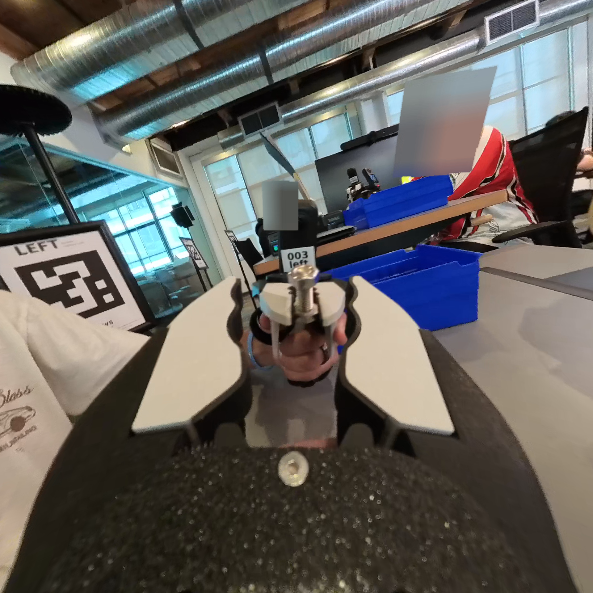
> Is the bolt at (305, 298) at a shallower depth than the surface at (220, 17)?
Yep
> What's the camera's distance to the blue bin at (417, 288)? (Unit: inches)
14.1
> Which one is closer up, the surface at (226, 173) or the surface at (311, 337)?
surface at (311, 337)
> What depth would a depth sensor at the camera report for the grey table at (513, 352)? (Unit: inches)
11.4
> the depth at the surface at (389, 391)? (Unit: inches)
2.7
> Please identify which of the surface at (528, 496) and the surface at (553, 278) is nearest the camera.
surface at (528, 496)
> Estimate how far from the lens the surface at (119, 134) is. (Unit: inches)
120.9
